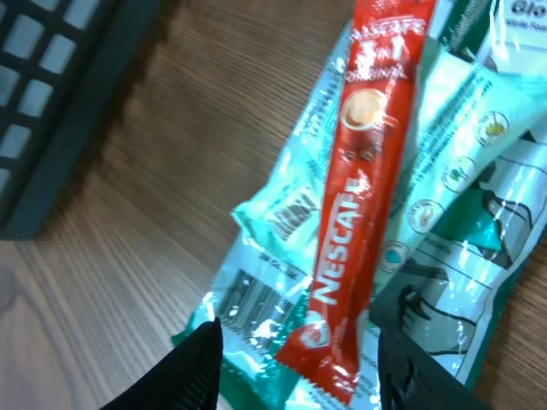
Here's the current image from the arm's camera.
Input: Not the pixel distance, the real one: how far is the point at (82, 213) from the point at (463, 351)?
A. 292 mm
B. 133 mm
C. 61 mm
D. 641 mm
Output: A
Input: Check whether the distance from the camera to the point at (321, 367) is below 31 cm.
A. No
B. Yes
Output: B
